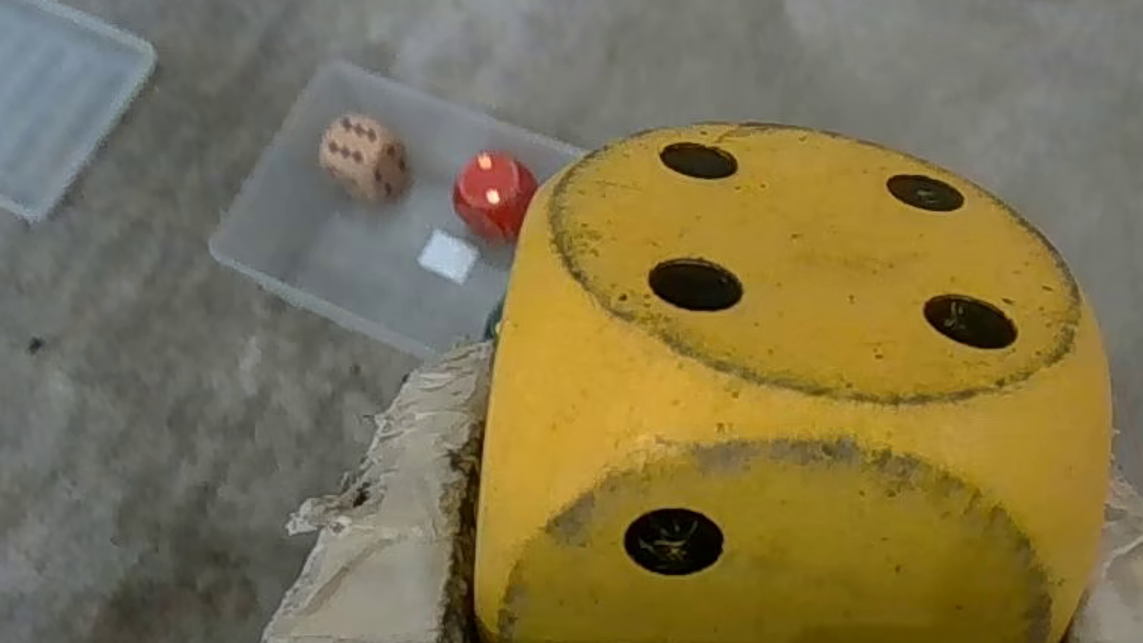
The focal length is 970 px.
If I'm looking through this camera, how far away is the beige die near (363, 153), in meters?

The depth is 0.743 m.

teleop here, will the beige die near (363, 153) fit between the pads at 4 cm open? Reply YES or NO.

NO

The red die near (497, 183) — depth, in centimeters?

I'd say 72.1 cm.

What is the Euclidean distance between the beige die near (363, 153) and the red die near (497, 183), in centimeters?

Best guess: 11.3 cm.

